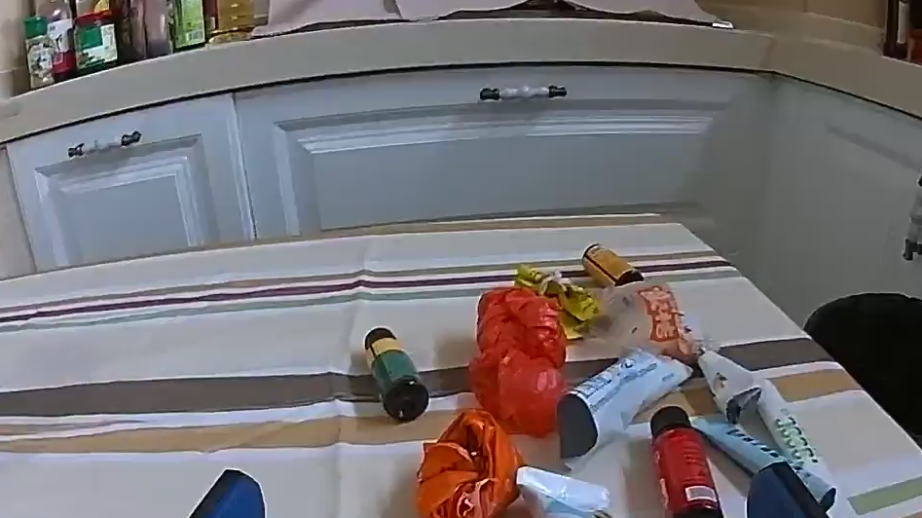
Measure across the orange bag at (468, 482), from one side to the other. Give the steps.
Physical size ~ 3.8 cm
Edges: (432, 442), (497, 515)
Size in pixels = sqrt((497 - 432)**2 + (515 - 442)**2) = 98 px
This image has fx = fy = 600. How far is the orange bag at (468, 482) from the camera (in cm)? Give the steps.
Distance = focal length * physical size / size in pixels = 600 * 3.8 / 98 = 23.3 cm
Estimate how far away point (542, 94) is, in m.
0.77
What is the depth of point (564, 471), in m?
0.26
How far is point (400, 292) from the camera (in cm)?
42.4
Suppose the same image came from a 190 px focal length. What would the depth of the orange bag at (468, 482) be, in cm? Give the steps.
Distance = focal length * physical size / size in pixels = 190 * 3.8 / 98 = 7.4 cm
